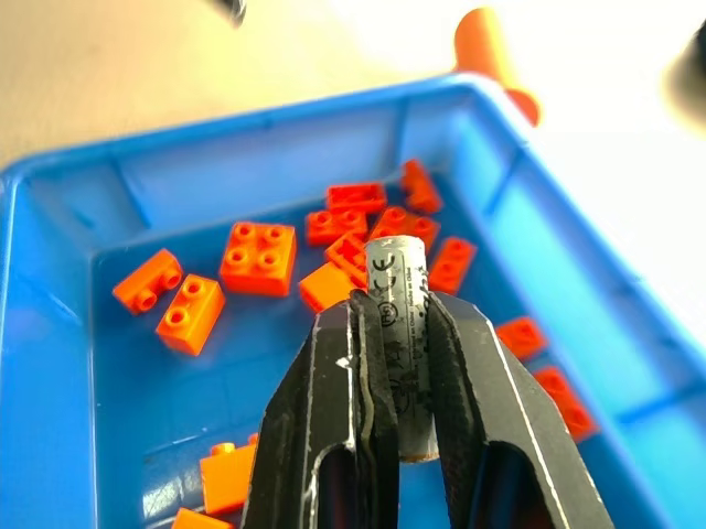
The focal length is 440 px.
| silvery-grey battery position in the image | [396, 277] |
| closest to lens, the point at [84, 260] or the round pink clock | round pink clock not found |
